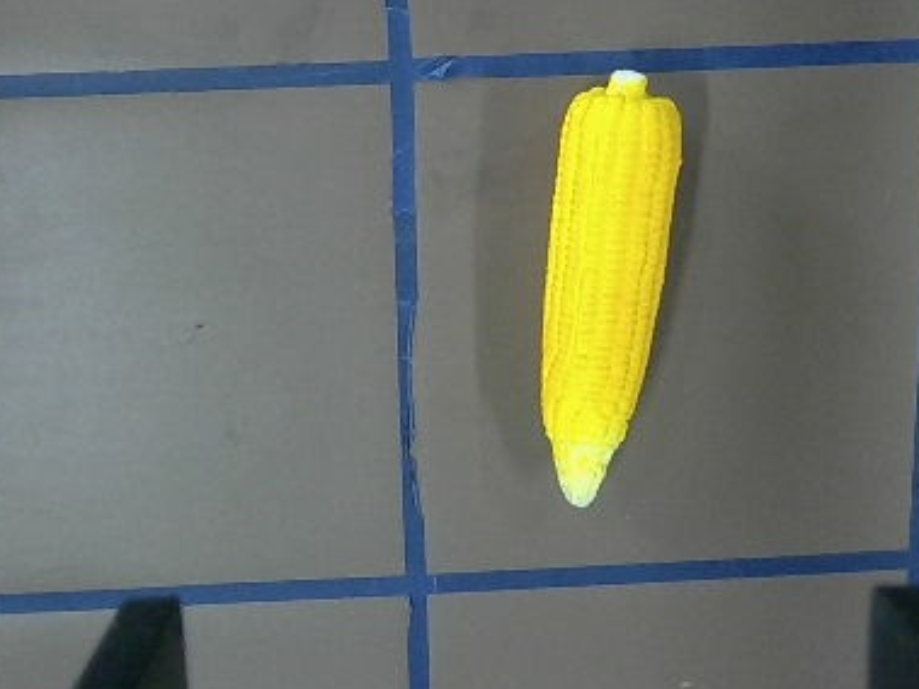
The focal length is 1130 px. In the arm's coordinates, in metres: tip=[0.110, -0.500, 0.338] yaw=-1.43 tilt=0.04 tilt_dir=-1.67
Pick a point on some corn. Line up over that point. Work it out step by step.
Corn: at (617, 171)
Spot straight below the gripper: (440, 256)
Error right in the picture ≈ 0.070 m
Error up in the picture ≈ 0.040 m
Picture right, in the arm's axes = (cos(yaw), sin(yaw)) = (cos(-1.43), sin(-1.43)) = (0.140, -0.990)
Picture up, in the arm's axes = (-sin(yaw), cos(yaw)) = (0.990, 0.140)
Move = error right × picture right + error up × picture up = 0.070 × (0.140, -0.990) + 0.040 × (0.990, 0.140) = (0.049, -0.064) m
Goal = tip + move = (0.110, -0.500) + (0.049, -0.064) = (0.159, -0.564) m
Length of the move = √(0.049² + (-0.064)²) = 0.081 m
Lined up already (within 0.02 m)? 0.081 ≥ 0.02, so no
